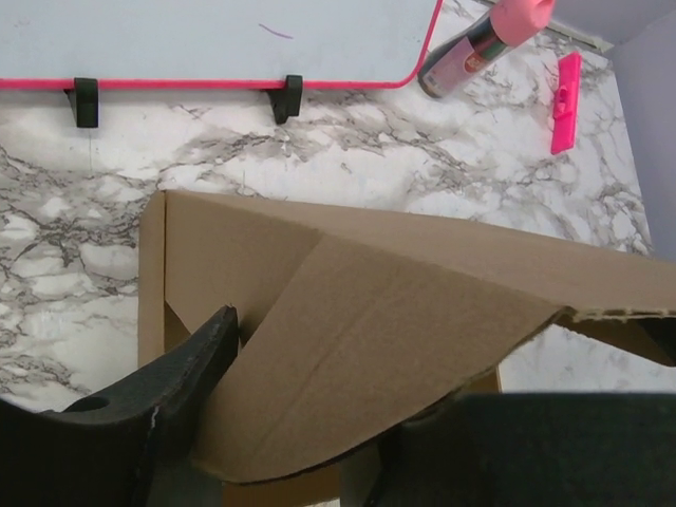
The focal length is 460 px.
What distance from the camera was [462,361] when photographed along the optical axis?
0.06m

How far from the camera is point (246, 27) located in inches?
12.34

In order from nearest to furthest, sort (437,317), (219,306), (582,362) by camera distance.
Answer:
1. (437,317)
2. (219,306)
3. (582,362)

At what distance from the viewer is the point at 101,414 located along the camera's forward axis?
6.2 cm

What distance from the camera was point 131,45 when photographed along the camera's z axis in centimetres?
27.8

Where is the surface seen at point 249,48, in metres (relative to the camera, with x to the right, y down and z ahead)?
(-0.063, -0.146, 0.323)

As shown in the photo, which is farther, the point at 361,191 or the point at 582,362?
the point at 582,362

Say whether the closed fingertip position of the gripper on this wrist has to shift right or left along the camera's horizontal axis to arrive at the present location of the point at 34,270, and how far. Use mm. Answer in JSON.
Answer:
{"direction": "left", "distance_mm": 164}

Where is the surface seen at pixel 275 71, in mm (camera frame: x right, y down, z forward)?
(-48, -138, 344)

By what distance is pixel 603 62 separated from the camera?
2.389 feet

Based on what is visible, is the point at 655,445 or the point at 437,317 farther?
the point at 437,317

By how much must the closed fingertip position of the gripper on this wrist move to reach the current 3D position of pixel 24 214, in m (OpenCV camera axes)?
(-0.173, -0.044, 0.116)

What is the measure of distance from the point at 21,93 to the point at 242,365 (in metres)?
0.29

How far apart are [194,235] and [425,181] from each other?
0.31m

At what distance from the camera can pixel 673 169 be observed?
703 mm

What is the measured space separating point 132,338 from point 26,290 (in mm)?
68

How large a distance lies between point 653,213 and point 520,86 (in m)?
0.31

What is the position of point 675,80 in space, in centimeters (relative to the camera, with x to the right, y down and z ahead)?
(49.1, -25.2, 70.4)

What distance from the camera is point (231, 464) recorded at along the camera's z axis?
0.09m

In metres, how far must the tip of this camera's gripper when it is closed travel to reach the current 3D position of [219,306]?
0.03

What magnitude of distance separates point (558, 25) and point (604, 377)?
1.601 feet

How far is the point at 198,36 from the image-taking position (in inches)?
11.73

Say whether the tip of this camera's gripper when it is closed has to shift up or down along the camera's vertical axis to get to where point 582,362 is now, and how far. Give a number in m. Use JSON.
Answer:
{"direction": "down", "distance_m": 0.104}

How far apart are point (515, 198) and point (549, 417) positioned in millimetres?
539

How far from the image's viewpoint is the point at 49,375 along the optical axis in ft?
0.83

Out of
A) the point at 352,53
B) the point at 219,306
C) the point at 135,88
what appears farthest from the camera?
the point at 352,53

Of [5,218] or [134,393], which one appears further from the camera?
[5,218]
